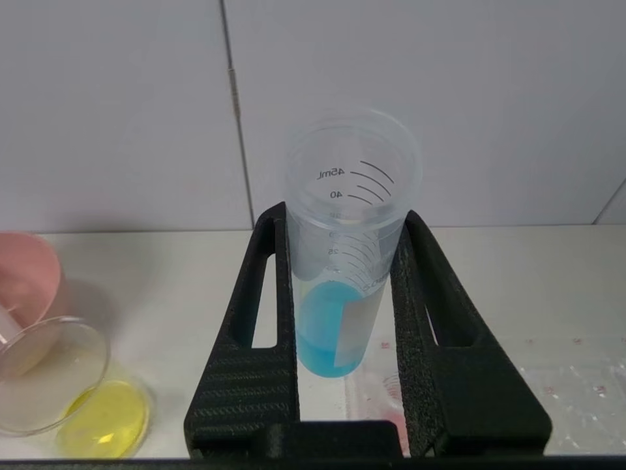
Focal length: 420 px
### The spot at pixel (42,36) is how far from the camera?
about 31.8 cm

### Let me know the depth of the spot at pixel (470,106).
about 37.5 cm

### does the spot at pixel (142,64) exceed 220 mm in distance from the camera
yes

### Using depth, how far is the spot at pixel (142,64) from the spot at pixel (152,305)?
about 23.2 cm

